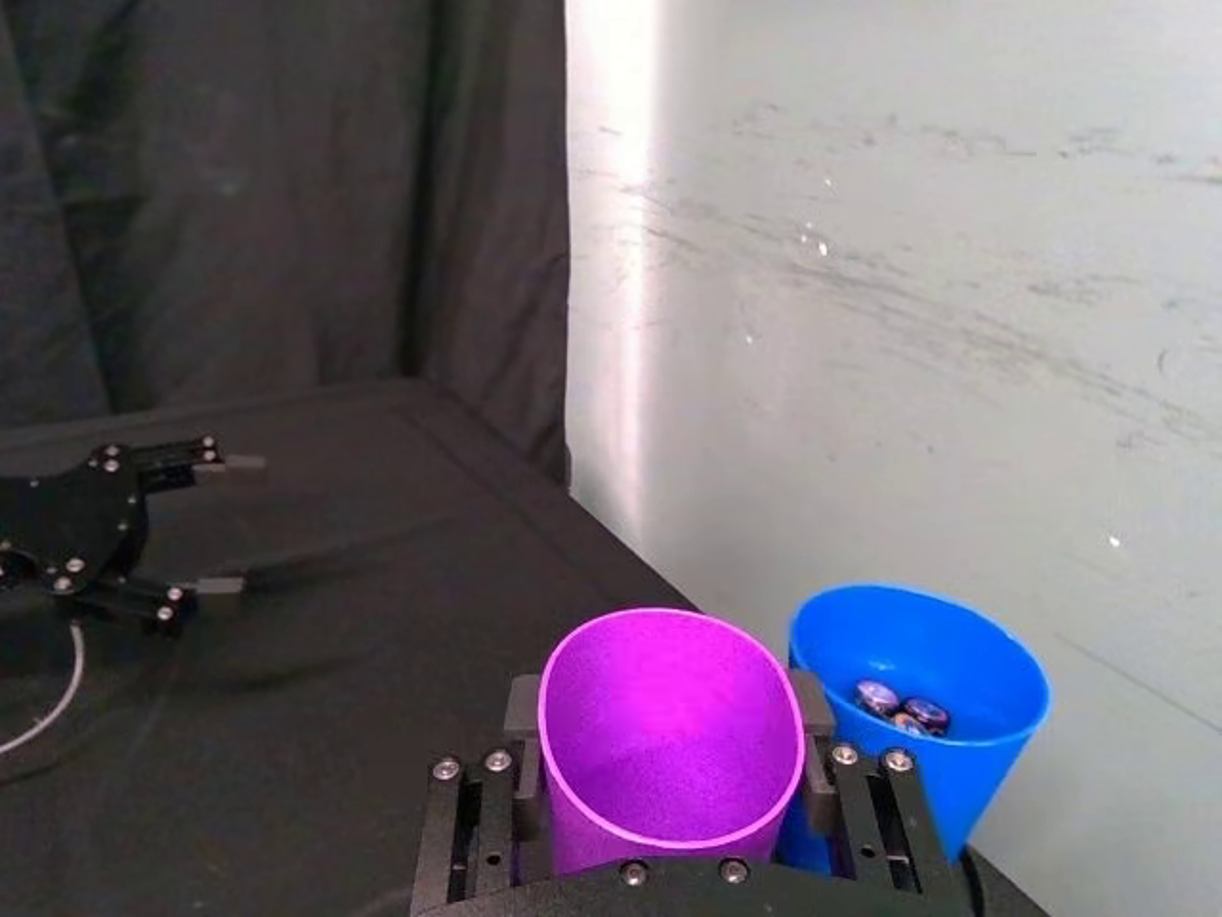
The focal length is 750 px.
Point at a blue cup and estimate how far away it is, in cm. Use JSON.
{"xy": [923, 644], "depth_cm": 21.9}
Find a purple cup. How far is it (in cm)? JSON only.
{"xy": [673, 744], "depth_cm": 17.4}
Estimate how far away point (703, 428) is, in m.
0.92
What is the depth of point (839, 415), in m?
0.72
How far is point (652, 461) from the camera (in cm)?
103.7
